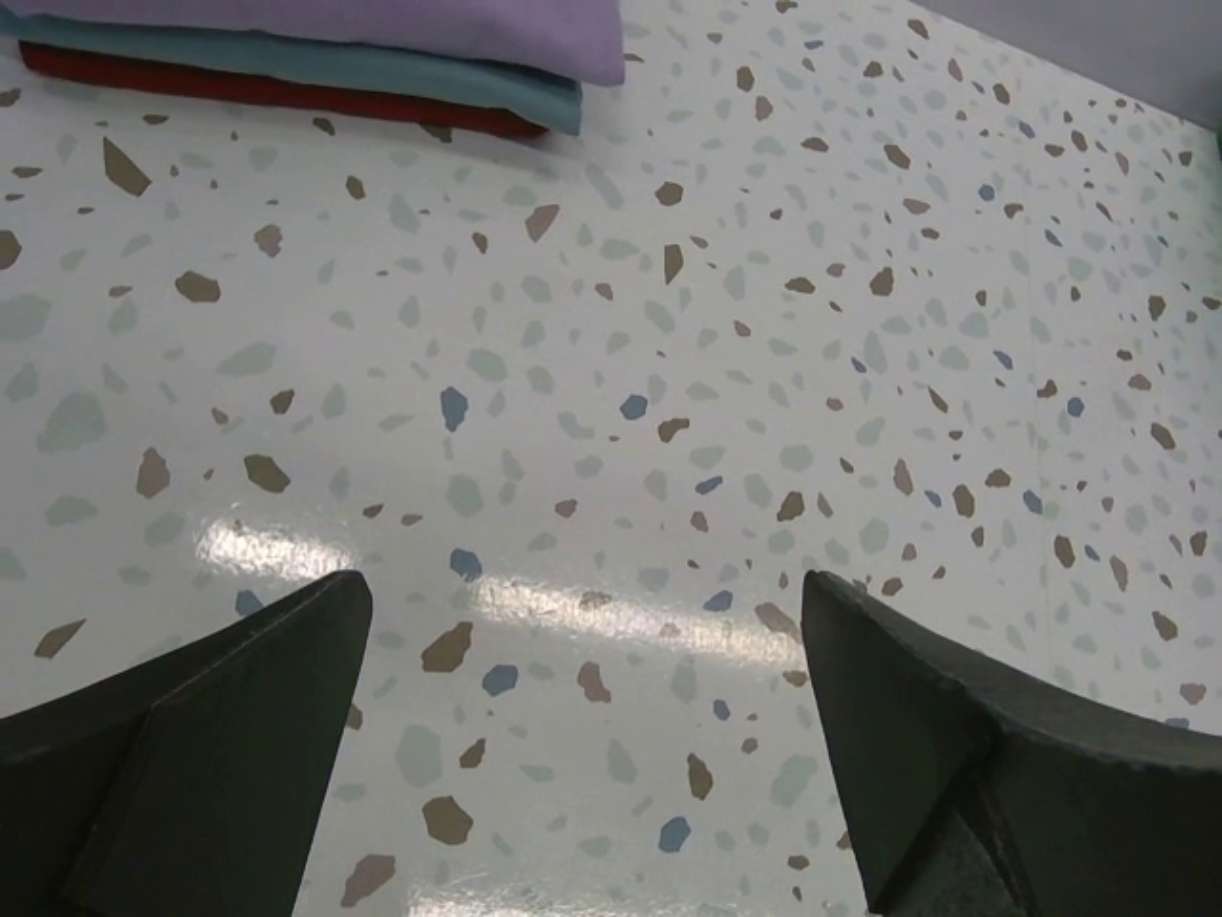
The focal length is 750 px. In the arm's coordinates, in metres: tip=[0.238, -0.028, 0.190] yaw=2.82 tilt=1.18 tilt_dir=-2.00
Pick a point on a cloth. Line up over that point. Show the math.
Cloth: at (558, 37)
Going straight down, the gripper lands at: (481, 655)
Offset right in the image ≈ 0.010 m
Offset up in the image ≈ 0.272 m
Image right, in the arm's axes = (cos(yaw), sin(yaw)) = (cos(2.82), sin(2.82)) = (-0.949, 0.316)
Image up, in the arm's axes = (-sin(yaw), cos(yaw)) = (-0.316, -0.949)
Move = offset right × image right + offset up × image up = 0.010 × (-0.949, 0.316) + 0.272 × (-0.316, -0.949) = (-0.095, -0.255) m
New position = tip + move = (0.238, -0.028) + (-0.095, -0.255) = (0.143, -0.283) m
Length of the move = √((-0.095)² + (-0.255)²) = 0.272 m
Already lined up (within 0.02 m)? 0.272 ≥ 0.02, so no
